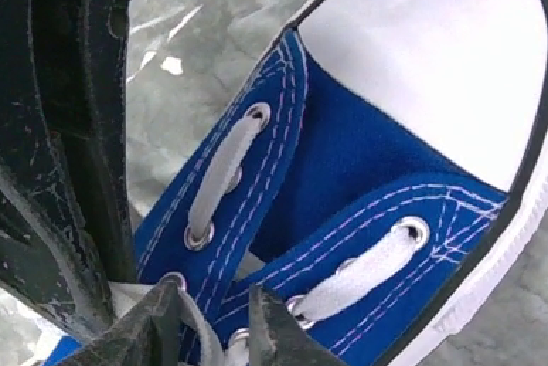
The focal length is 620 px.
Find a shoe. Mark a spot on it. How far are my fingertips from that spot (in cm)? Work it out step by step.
Where the fingertips would meet: pixel (213, 300), depth: about 14.9 cm
Shoe: pixel (357, 196), depth: about 15.2 cm
Forward = object depth - fingertip depth = 15.2 - 14.9 = 0.3 cm
Right of the fingertips: about 3.5 cm
Down from the fingertips: about -2.5 cm
Distance = sqrt(forward^2 + right^2 + down^2) = sqrt(0.3^2 + 3.5^2 + (-2.5)^2) = 4.3 cm
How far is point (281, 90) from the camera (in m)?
0.156
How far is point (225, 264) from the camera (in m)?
0.154
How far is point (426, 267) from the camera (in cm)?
15.4
